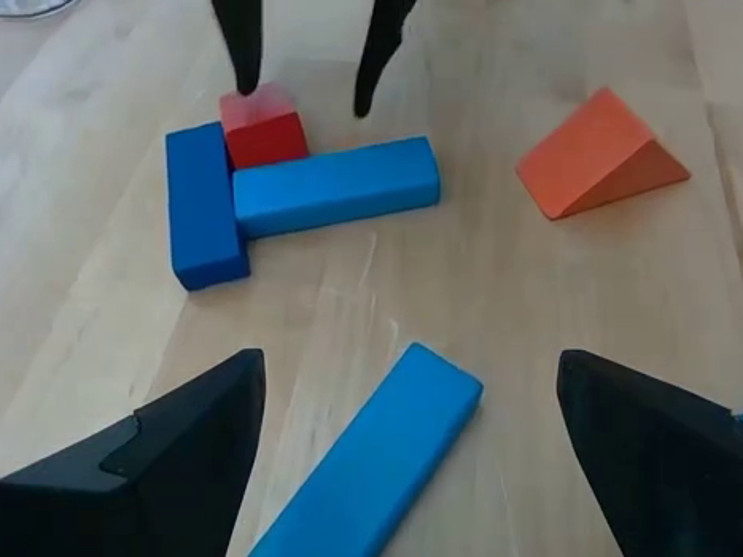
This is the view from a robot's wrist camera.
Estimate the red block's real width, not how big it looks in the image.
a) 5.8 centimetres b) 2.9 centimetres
b)
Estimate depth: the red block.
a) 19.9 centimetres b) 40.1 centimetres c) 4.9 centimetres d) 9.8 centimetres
a)
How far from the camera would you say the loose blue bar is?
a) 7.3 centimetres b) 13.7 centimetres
b)
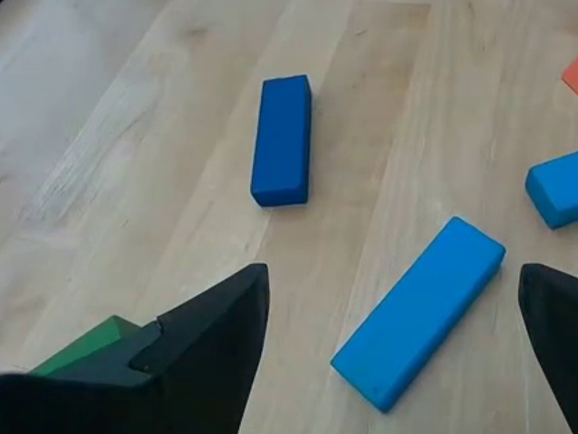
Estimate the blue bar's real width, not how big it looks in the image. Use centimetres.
2.5 centimetres
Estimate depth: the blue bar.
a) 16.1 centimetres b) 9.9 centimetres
a)
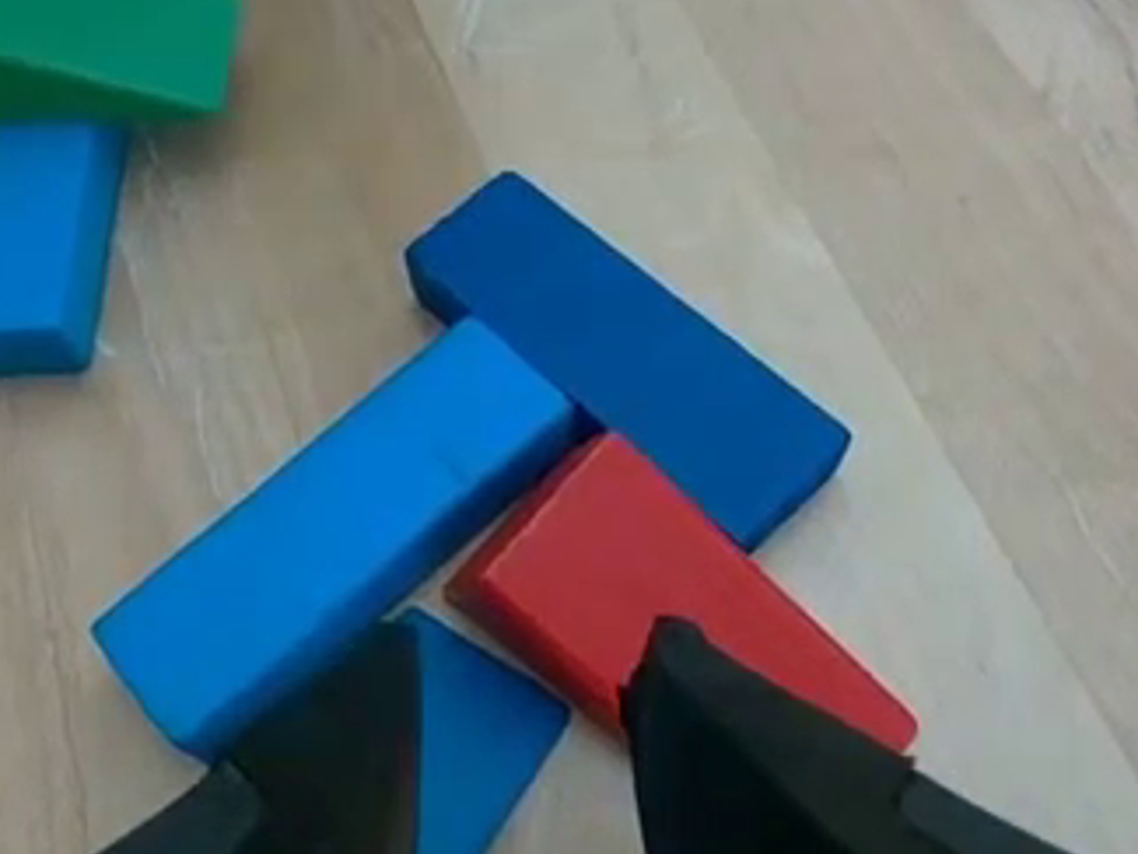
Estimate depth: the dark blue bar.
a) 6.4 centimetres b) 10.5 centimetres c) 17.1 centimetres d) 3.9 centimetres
c)
